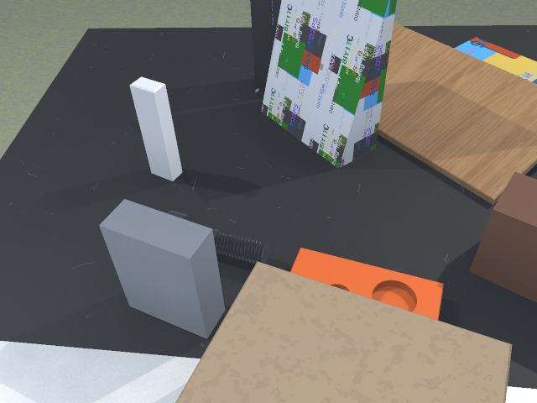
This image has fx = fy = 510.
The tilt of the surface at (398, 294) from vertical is 89 degrees.
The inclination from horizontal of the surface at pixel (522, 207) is 0 degrees.
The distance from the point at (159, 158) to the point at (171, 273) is 5 in.
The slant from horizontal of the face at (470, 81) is 14 degrees.
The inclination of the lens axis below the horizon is 44 degrees.
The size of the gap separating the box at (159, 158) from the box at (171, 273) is 3 in.
